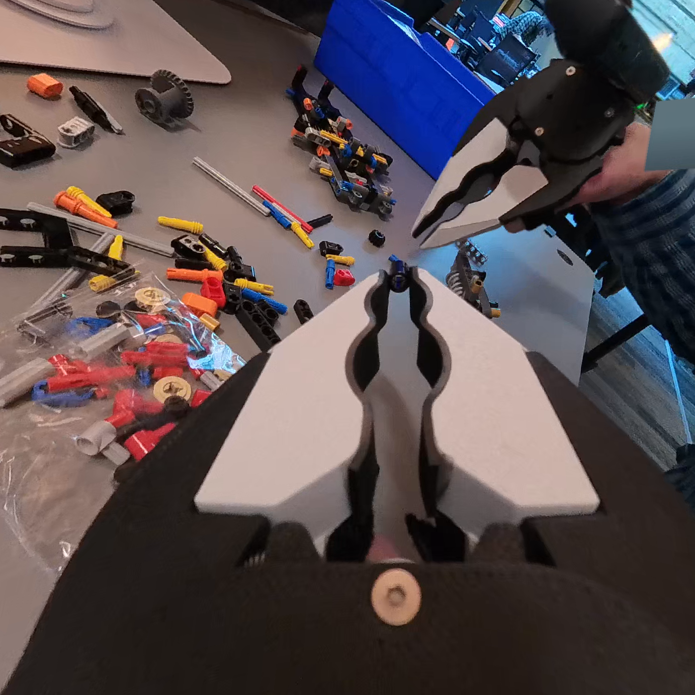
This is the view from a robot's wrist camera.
[request] Work out how far point [83, 468] is from the camera's viewpoint.
(1) 14 centimetres (2) 3 centimetres (3) 1 centimetre (4) 7 centimetres
[reply] (1)
[request] What is the direct line distance between point [97, 402] and point [131, 450]?
(1) 4 centimetres (2) 2 centimetres
[reply] (2)
[request] Camera-to-point [101, 111] range?
(1) 24 centimetres (2) 37 centimetres
[reply] (1)
[request] What's the as-the-crow-flies distance from point [448, 406] to point [479, 134]?
(1) 27 centimetres (2) 49 centimetres
[reply] (1)
